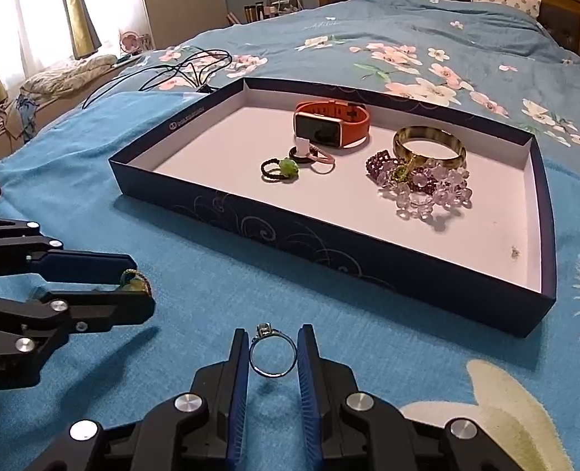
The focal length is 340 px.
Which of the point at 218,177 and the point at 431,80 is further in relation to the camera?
the point at 431,80

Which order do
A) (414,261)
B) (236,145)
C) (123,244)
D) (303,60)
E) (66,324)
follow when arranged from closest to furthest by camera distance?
(66,324) → (414,261) → (123,244) → (236,145) → (303,60)

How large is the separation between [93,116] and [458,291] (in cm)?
49.0

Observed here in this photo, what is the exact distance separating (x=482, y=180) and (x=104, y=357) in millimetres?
277

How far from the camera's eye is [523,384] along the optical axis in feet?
0.39

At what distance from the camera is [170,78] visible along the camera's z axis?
0.81 metres

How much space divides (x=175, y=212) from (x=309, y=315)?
0.405 feet

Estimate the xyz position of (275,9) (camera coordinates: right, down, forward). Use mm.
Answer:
(-80, -1702, 2151)

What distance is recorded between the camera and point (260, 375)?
139mm

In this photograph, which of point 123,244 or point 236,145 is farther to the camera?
point 236,145

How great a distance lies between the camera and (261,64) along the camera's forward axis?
86.6cm

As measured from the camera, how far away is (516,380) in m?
0.12

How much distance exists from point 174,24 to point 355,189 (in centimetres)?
265.2

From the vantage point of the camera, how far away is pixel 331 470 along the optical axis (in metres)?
0.07

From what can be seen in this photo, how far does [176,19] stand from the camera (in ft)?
7.03

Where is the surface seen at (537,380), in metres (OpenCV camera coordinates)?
(0.119, 0.066, 0.119)

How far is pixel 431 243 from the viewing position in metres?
0.19
